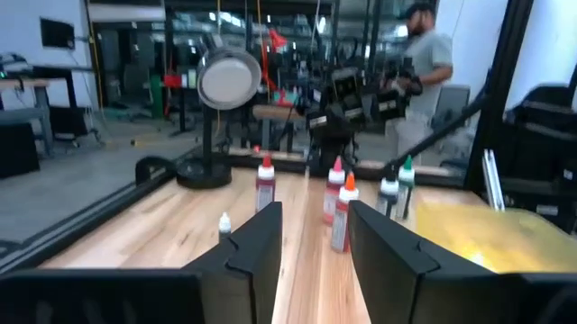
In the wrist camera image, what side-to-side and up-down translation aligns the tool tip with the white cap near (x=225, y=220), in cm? Lining up the fingers on the white cap near (x=225, y=220) means moving them 11.0 centimeters left and 17.6 centimeters down.
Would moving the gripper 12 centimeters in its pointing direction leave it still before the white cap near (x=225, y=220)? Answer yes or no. Yes
